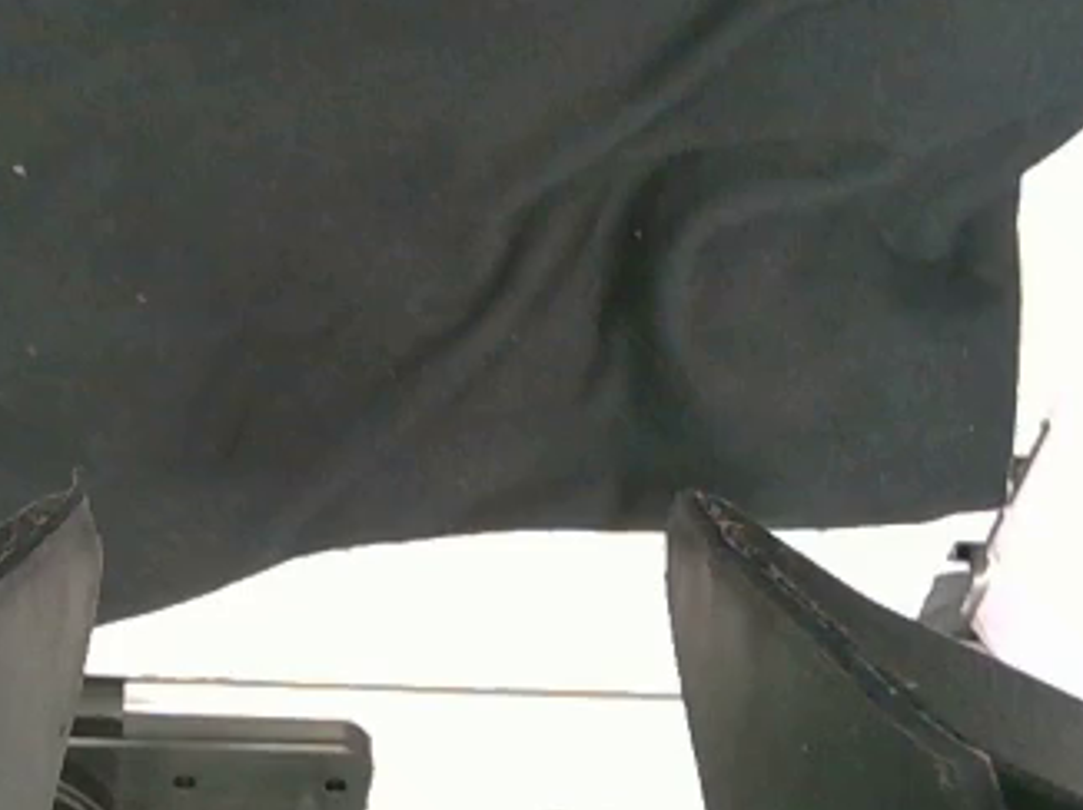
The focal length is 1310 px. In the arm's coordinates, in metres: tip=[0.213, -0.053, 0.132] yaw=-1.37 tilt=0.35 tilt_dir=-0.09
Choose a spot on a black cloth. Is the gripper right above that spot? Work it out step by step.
Black cloth: pixel (327, 41)
Spot straight below the gripper: (327, 166)
Error right in the image ≈ 0.001 m
Error up in the image ≈ 0.023 m
Image right, in the arm's axes = (cos(yaw), sin(yaw)) = (cos(-1.37), sin(-1.37)) = (0.199, -0.980)
Image up, in the arm's axes = (-sin(yaw), cos(yaw)) = (0.980, 0.199)
Move = error right × image right + error up × image up = 0.001 × (0.199, -0.980) + 0.023 × (0.980, 0.199) = (0.023, 0.004) m
Target = tip + move = (0.213, -0.053) + (0.023, 0.004) = (0.236, -0.049) m
Length of the move = √(0.023² + 0.004²) = 0.023 m
Lined up (within 0.02 m)? 0.023 ≥ 0.02, so no
